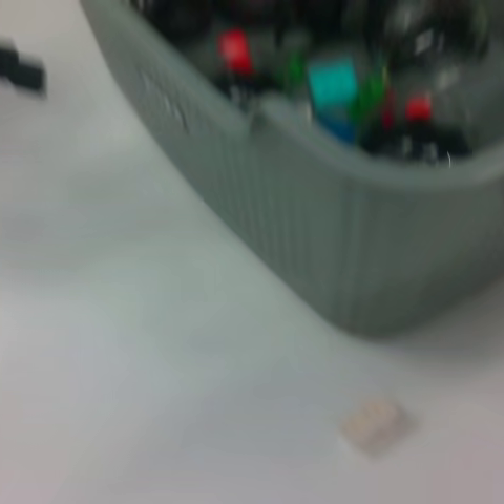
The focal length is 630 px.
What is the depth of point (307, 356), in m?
0.401
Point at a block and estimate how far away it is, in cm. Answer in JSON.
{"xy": [374, 425], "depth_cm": 37.1}
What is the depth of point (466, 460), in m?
0.356
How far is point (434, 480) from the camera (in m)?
0.354
